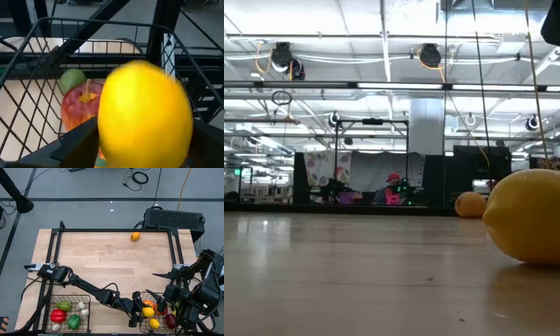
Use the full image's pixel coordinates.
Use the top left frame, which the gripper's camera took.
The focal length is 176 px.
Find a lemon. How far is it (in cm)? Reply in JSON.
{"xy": [145, 125], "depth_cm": 7.4}
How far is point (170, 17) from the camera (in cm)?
32.3
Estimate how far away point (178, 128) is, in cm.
7.9
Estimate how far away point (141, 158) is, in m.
0.076
